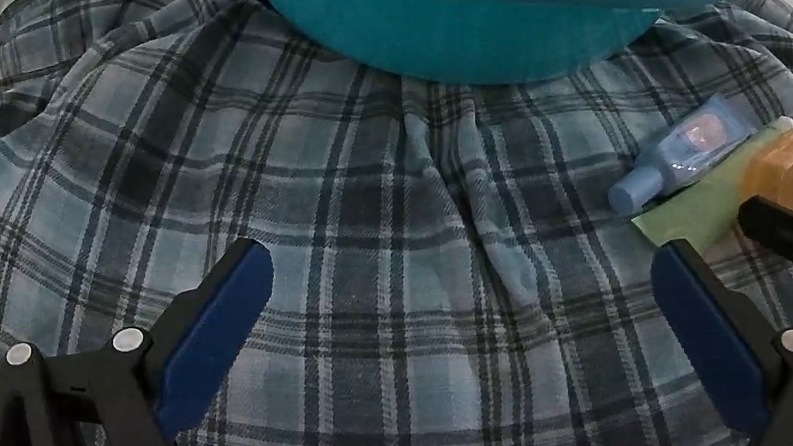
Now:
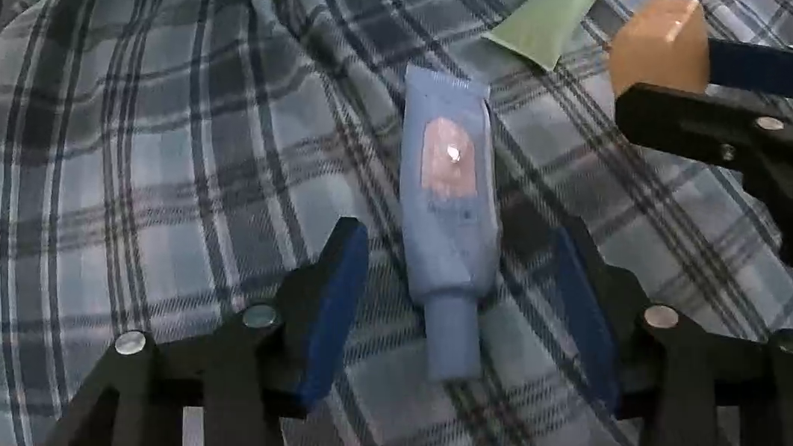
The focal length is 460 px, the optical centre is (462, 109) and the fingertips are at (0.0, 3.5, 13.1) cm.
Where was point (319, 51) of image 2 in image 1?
[468, 208]
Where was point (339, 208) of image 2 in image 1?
[455, 396]
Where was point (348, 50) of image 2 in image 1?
[499, 222]
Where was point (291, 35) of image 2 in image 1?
[441, 180]
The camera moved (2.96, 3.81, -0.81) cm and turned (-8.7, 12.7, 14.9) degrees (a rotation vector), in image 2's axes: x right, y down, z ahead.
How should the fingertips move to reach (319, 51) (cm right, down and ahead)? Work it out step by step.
Same point in image 1: (468, 208)
Lens distortion: small
With the camera's turn undone = (468, 208) rotated by (8.7, -12.7, -14.9) degrees = (383, 147)
Parallax in y = 147 − 51 = 96 px
Pixels from centre = 147 − 109 = 38 px
Depth = (focal length × move down − pixels from centre × move ahead) ÷ parallax = (460 × 3.81 − 38 × (-0.81)) ÷ 96 = (1752.6 − (-30.78)) ÷ 96 = 1783.38 ÷ 96 = 18.6 cm
Right of the camera ≈ -6.0 cm
Down from the camera ≈ -2.4 cm
Offset = (right, down, depth) − fingertips = (-6.0, -2.4, 18.6) − (0.0, 3.5, 13.1) = (-6.0, -5.9, 5.5) cm
Between the fingers? no
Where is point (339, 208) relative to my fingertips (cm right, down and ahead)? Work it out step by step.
Same point in image 1: (455, 396)
Lens distortion: too large to triangulate
Depth by eye ≈ 14.3 cm
Right of the camera ≈ -4.0 cm
Down from the camera ≈ 3.2 cm
Offset = (right, down, depth) − fingertips = (-4.0, 3.2, 14.3) − (0.0, 3.5, 13.1) = (-4.0, -0.3, 1.2) cm
Between the fingers? maybe
